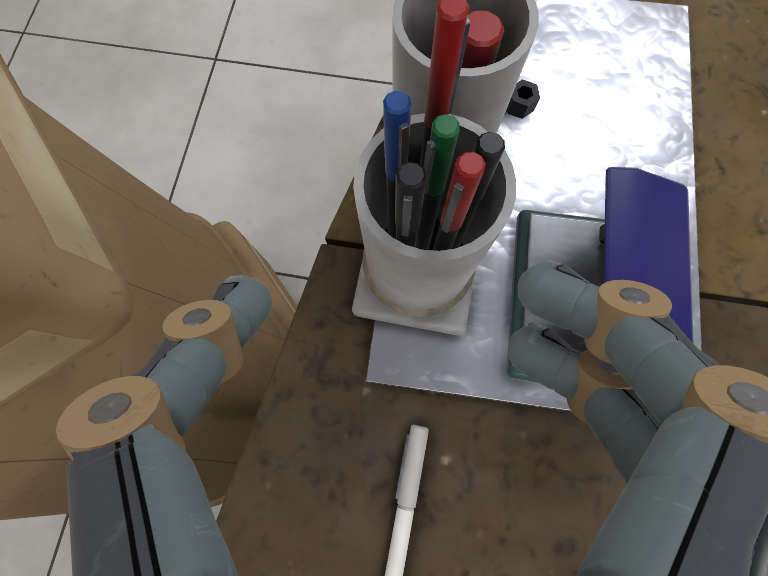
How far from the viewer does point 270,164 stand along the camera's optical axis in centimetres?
114.2

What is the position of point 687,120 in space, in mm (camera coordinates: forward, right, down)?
(301, 217, -120)

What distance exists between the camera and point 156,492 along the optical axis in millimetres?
62

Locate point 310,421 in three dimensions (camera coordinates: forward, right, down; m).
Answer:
(0.261, -0.045, 0.082)

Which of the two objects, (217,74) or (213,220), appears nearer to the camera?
(213,220)

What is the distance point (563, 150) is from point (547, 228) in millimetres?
71

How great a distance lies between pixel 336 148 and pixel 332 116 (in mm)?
101

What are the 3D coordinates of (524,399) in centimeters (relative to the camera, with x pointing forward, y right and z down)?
(25.7, 8.6, 6.8)

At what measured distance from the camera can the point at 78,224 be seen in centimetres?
18.1

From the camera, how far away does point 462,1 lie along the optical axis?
112 millimetres

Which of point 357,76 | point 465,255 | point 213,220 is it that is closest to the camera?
point 465,255

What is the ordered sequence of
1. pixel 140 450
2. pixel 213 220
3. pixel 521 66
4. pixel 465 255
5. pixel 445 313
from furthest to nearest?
pixel 213 220 → pixel 445 313 → pixel 521 66 → pixel 465 255 → pixel 140 450

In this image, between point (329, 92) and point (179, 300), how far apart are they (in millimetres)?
944

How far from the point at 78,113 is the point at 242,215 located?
1.917 ft

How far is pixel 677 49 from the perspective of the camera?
0.316m

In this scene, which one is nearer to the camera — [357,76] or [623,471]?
[623,471]

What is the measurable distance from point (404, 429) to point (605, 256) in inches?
5.89

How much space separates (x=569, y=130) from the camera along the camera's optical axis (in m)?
0.301

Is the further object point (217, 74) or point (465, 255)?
point (217, 74)

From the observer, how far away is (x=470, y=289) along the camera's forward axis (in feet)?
0.865

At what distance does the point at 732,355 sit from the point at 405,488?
22.0 cm

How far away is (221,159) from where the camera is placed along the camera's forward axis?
114.9 cm

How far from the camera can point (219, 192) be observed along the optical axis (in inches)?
44.30
